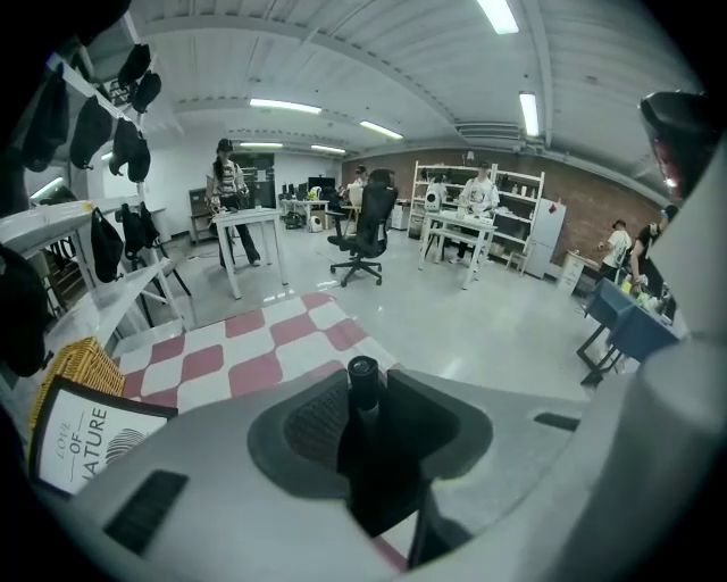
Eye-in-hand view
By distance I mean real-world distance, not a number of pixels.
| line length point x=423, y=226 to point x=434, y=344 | 364 cm |
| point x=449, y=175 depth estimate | 336 cm |
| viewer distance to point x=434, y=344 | 115 cm |
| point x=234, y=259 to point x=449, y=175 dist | 467 cm |
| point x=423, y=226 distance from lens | 407 cm |
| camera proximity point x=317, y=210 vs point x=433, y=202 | point x=433, y=202 |
